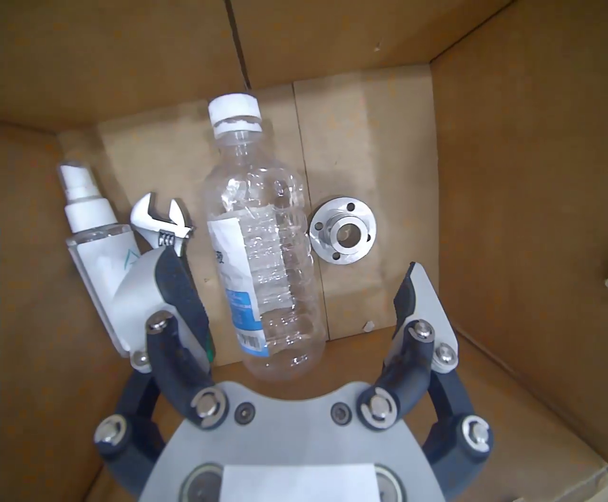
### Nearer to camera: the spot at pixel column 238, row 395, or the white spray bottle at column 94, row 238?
Depth-wise, of the spot at pixel column 238, row 395 and the white spray bottle at column 94, row 238, the nearer is the spot at pixel column 238, row 395.

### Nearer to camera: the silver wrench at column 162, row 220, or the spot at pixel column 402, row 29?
Depth-wise, of the silver wrench at column 162, row 220 and the spot at pixel column 402, row 29, the nearer is the spot at pixel column 402, row 29.

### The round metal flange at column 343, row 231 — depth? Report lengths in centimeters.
Seen from the camera, the round metal flange at column 343, row 231 lies at a depth of 19.0 cm.

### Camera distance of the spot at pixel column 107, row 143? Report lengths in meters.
The camera is separated from the spot at pixel column 107, row 143 by 0.154 m.

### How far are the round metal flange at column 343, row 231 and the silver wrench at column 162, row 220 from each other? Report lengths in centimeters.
distance from the round metal flange at column 343, row 231 to the silver wrench at column 162, row 220 is roughly 14.4 cm

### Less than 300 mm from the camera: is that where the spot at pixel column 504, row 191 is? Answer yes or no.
Yes

